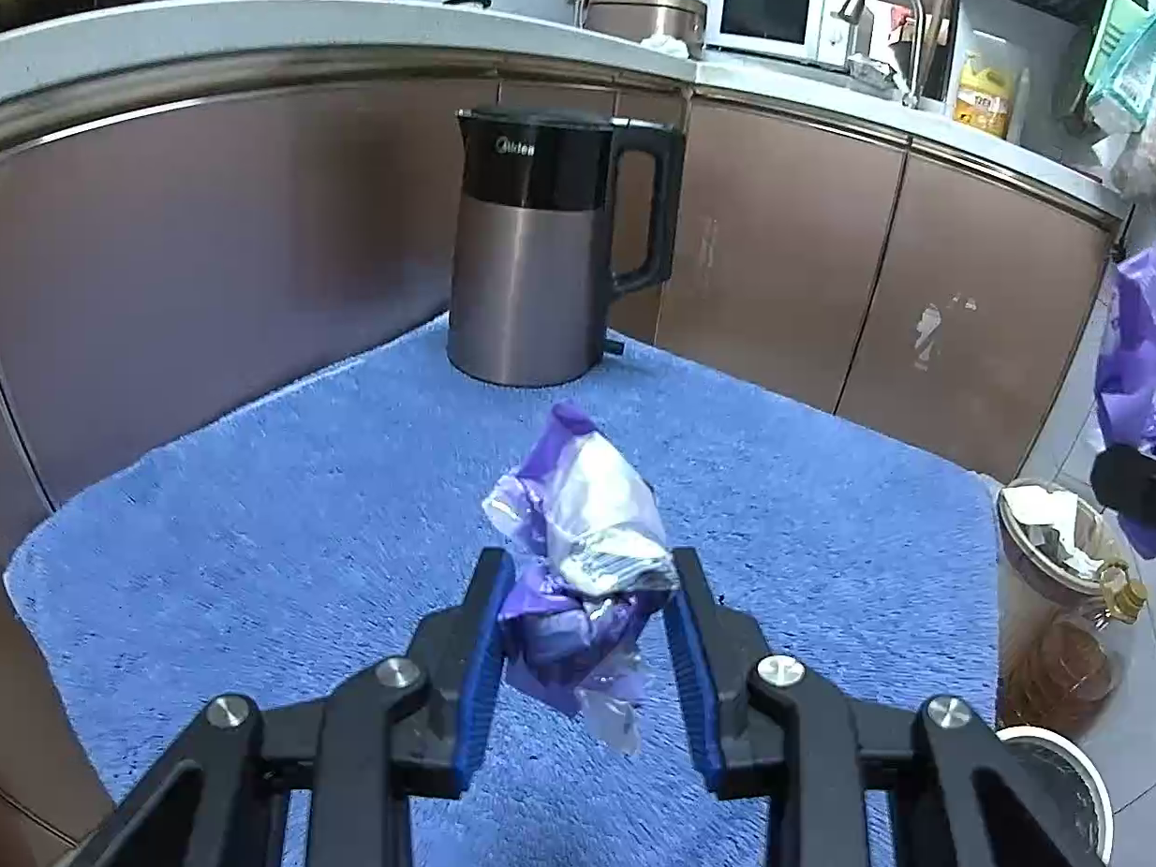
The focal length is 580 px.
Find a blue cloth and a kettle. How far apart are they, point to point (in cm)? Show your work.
Blue cloth: pixel (277, 549), depth ≈ 30.6 cm
Kettle: pixel (532, 257), depth ≈ 45.0 cm
Offset across the image ≈ 25.3 cm
Depth offset = 45.0 - 30.6 = 14.4 cm
Straight-line distance = sqrt(offset across the image^2 + depth offset^2) = sqrt(25.3^2 + 14.4^2) = 29.1 cm
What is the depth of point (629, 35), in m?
1.196
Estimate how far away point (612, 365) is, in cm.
55.3
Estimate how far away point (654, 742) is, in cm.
23.6
